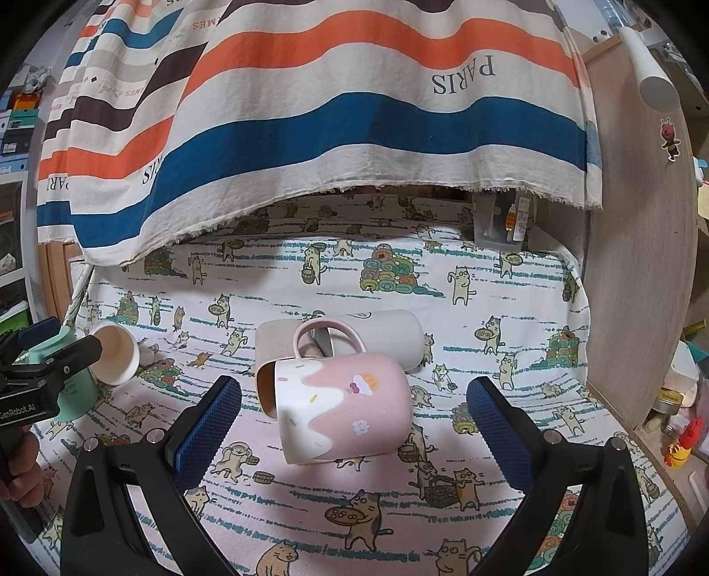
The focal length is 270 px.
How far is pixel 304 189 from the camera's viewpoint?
12.37 inches

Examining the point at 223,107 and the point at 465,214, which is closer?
the point at 223,107

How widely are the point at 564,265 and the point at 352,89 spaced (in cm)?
37.3

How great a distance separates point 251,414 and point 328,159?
0.921 ft

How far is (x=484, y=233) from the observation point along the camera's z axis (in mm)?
335

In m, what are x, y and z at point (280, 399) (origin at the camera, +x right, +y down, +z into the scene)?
(-0.047, 0.064, 0.160)

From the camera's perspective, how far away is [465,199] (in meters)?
0.466

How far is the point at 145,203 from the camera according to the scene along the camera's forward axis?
0.313 meters

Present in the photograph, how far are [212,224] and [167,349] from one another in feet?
0.732

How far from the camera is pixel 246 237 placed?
1.227 ft

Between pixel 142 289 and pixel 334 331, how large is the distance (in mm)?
406

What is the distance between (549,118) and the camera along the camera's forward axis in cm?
21.0

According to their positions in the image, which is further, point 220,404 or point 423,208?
point 423,208

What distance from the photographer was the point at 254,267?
0.369 metres

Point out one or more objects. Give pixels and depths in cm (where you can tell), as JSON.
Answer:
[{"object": "grey cup", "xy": [391, 336], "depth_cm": 28.6}, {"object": "wooden panel", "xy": [639, 265]}]

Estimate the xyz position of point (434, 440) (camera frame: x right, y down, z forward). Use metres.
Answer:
(0.073, 0.129, 0.217)

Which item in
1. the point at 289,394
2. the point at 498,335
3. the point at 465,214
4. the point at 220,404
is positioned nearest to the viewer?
the point at 220,404

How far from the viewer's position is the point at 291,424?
15.5cm
